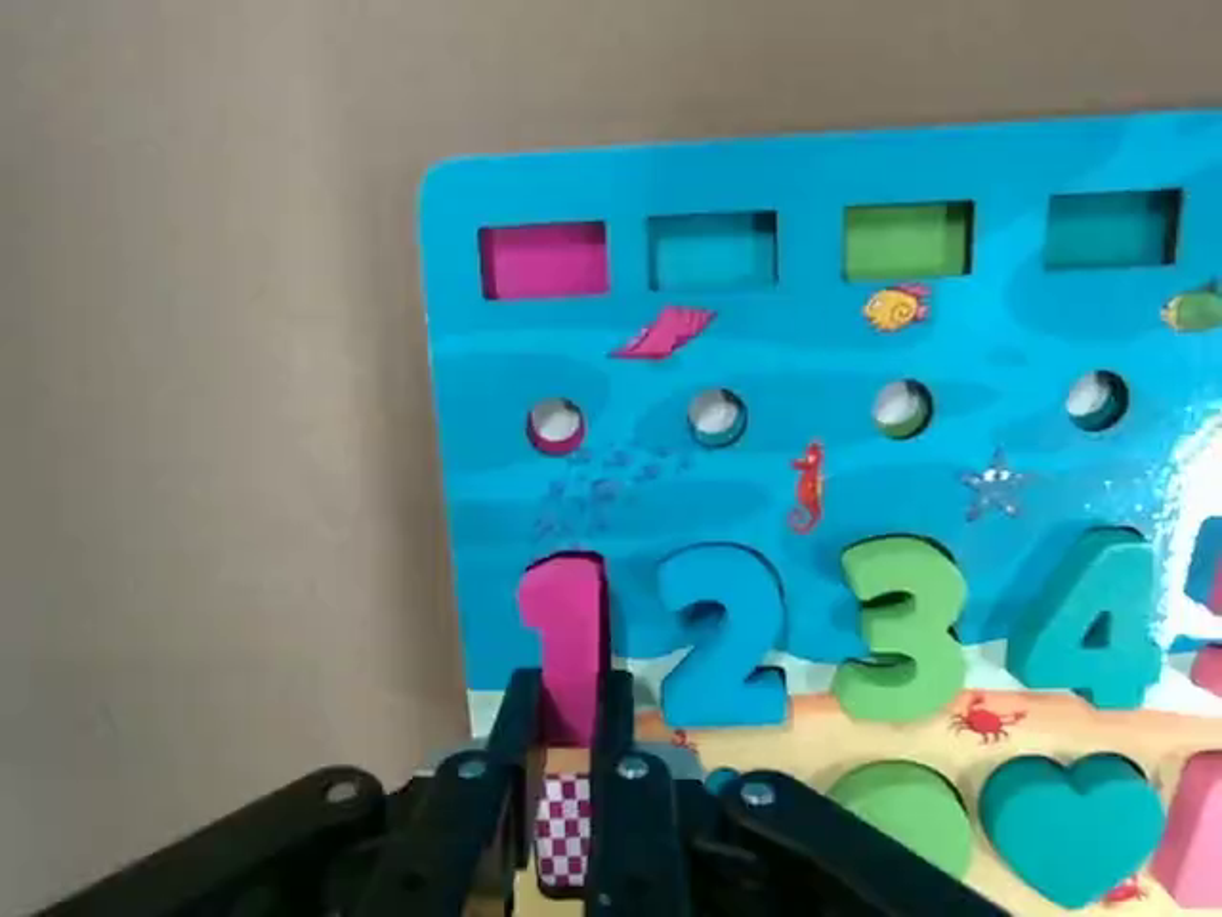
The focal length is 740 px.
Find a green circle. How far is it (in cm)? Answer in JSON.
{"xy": [905, 814], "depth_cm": 16.1}
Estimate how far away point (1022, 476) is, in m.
0.15
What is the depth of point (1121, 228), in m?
0.14
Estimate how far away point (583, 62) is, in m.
0.14
